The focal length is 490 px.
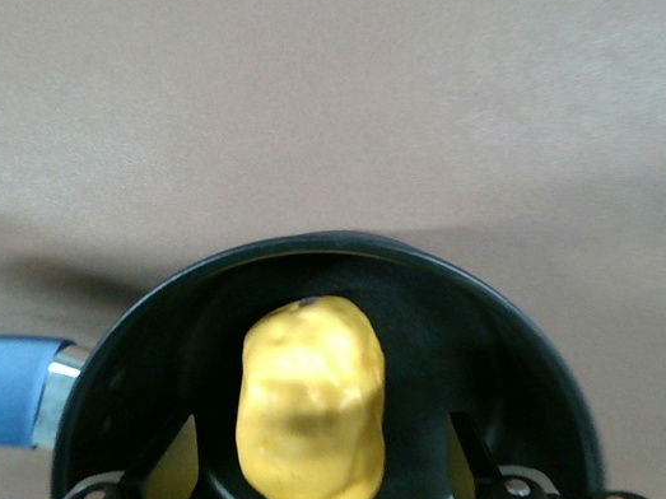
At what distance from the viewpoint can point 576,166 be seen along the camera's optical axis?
0.691ft

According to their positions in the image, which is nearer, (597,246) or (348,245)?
(348,245)

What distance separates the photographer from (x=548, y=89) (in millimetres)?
208

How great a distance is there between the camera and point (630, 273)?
21.4cm

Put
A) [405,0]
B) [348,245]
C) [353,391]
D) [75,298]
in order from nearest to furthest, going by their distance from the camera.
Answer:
[348,245] < [353,391] < [405,0] < [75,298]

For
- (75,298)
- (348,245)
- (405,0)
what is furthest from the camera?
(75,298)

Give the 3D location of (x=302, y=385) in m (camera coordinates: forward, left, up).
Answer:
(0.181, 0.011, -0.050)

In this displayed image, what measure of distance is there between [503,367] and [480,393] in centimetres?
1.7

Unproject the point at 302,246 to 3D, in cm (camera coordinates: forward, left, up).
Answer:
(13.5, 0.8, 0.1)

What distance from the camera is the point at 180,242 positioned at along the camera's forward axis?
0.225 meters

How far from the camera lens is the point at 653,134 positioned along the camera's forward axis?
0.207 metres

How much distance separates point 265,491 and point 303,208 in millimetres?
116

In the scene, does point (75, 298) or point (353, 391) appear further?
point (75, 298)

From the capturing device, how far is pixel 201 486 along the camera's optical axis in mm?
222

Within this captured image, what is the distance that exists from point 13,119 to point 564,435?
25.6 cm

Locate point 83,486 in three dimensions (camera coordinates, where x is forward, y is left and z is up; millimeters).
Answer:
(111, 55, -53)

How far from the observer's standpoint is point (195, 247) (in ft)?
0.738

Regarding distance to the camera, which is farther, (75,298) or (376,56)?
(75,298)

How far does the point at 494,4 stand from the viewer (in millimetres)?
205

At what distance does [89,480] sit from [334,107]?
16.2 centimetres

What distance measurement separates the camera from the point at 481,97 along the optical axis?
8.26 inches

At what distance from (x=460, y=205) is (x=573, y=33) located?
8.7cm

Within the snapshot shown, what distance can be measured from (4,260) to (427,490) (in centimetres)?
22.3
